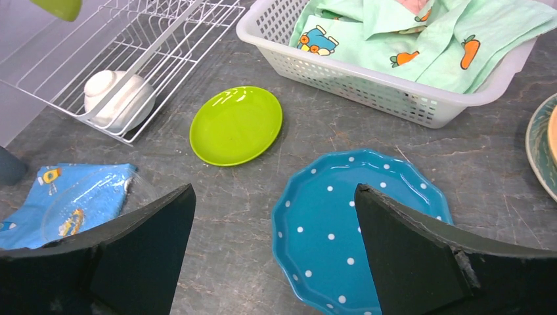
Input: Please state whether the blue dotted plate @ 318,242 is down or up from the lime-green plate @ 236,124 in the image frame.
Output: down
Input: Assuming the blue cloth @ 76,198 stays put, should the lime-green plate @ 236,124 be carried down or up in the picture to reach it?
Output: down
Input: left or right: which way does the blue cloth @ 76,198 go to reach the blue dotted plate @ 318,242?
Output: right
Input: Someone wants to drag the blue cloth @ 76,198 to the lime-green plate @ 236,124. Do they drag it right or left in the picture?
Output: right
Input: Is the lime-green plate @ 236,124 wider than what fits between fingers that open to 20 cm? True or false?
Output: false
